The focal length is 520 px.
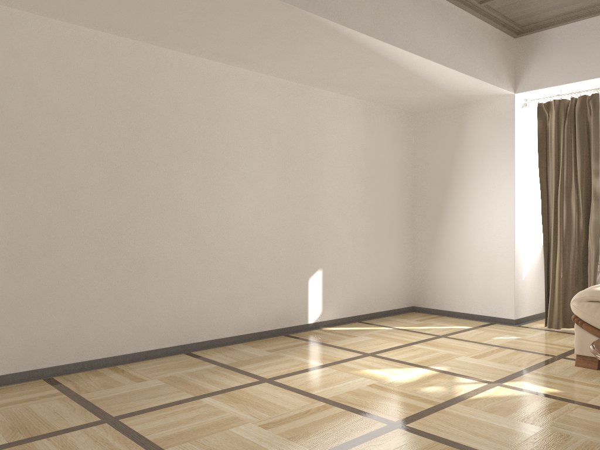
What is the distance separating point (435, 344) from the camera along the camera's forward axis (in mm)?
4284

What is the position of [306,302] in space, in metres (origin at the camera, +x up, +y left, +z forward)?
(-0.73, -0.06, 4.87)

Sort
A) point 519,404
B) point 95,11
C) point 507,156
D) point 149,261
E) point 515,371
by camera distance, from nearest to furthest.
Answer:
point 519,404
point 95,11
point 515,371
point 149,261
point 507,156

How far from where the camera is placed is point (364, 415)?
2.66 m

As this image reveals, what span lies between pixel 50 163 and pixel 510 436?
3.06m

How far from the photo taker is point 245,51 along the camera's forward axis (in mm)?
3949

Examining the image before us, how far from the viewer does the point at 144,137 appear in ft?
12.4

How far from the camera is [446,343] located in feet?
14.2

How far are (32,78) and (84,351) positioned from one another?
70.5 inches

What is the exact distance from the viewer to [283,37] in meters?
3.67

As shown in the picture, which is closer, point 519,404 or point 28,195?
point 519,404

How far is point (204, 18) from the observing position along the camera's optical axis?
3.34 meters

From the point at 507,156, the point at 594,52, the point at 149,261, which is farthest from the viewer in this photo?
the point at 507,156

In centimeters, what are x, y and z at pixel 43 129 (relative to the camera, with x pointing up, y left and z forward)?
(61, 163, 331)

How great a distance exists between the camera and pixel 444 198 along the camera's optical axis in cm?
574

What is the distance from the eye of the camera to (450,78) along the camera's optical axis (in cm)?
465

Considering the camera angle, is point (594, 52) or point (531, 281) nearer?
point (594, 52)

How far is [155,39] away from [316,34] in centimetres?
115

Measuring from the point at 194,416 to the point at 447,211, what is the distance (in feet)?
12.9

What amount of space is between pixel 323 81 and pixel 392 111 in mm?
1325

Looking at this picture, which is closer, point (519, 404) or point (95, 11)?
point (519, 404)

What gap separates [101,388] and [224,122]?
223cm

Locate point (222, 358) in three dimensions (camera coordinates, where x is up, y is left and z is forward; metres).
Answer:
(-0.98, 0.56, 3.79)
